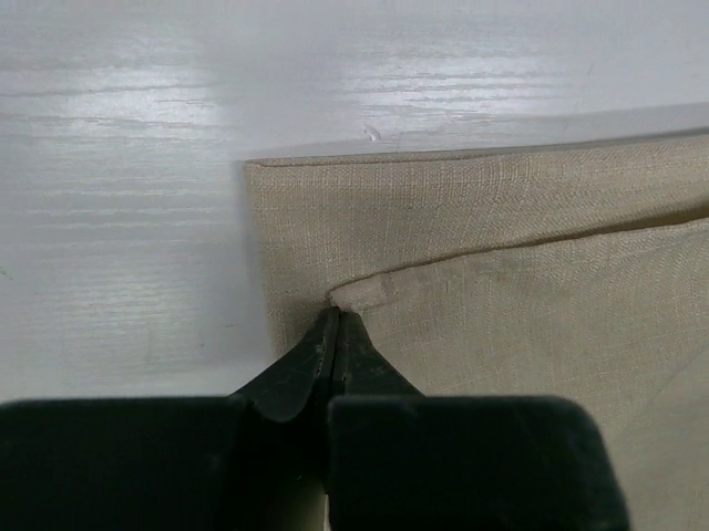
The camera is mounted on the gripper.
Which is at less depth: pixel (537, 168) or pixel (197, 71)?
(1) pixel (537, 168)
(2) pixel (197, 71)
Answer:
(2)
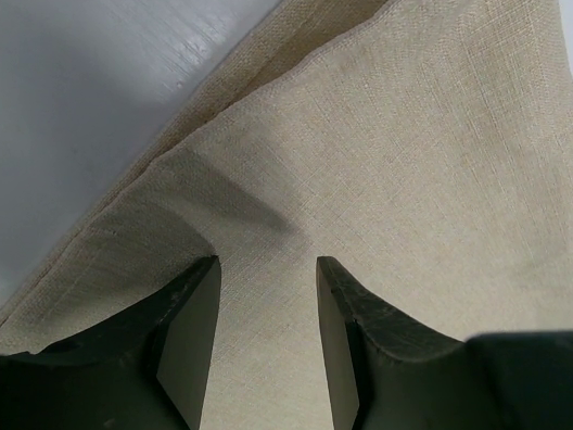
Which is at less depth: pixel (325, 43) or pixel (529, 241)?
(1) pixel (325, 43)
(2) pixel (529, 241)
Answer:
(1)
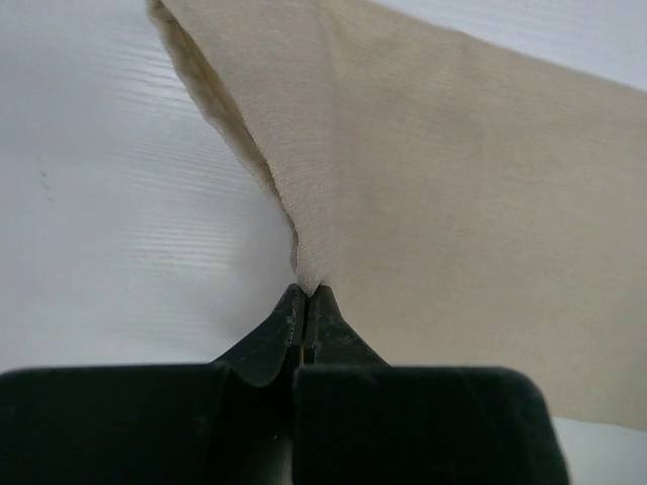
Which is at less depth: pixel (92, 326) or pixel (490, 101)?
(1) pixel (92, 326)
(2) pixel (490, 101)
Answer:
(2)
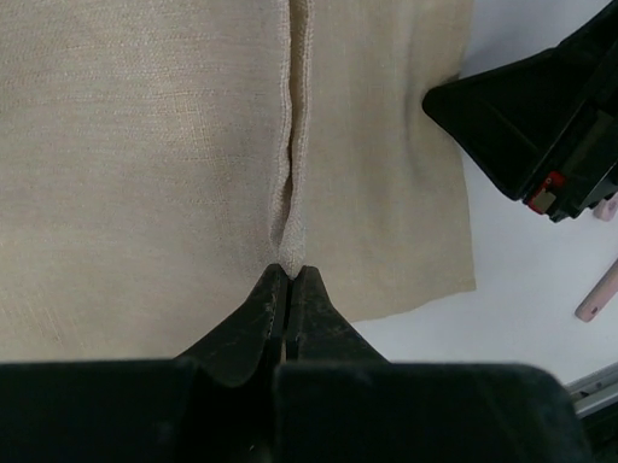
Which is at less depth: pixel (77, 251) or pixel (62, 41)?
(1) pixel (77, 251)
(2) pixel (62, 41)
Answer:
(2)
